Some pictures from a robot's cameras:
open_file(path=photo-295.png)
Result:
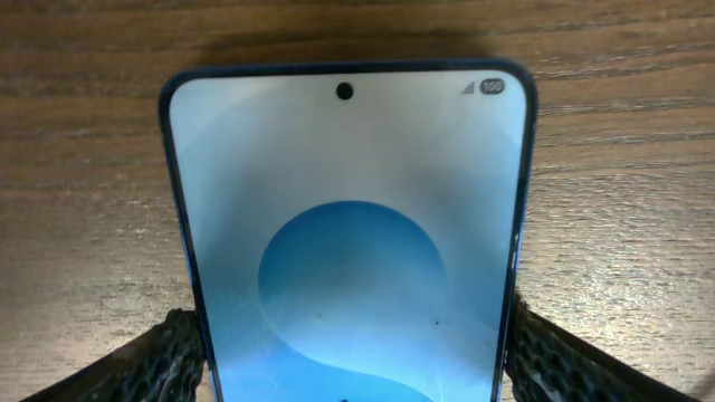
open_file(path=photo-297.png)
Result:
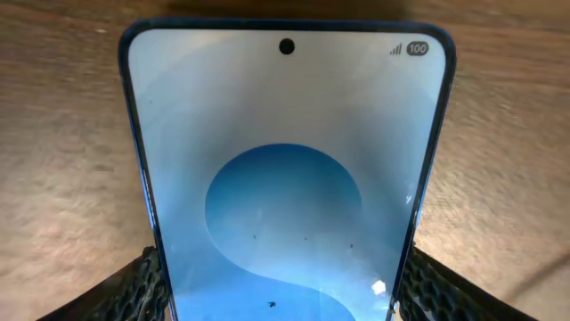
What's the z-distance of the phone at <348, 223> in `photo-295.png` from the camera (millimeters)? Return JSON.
{"value_mm": 72}
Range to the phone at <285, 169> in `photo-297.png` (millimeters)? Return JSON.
{"value_mm": 71}
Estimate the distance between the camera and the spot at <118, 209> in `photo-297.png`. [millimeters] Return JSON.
{"value_mm": 95}
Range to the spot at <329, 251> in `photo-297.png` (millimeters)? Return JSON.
{"value_mm": 81}
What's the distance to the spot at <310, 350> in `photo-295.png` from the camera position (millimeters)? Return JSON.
{"value_mm": 83}
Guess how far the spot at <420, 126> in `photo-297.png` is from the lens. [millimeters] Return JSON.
{"value_mm": 67}
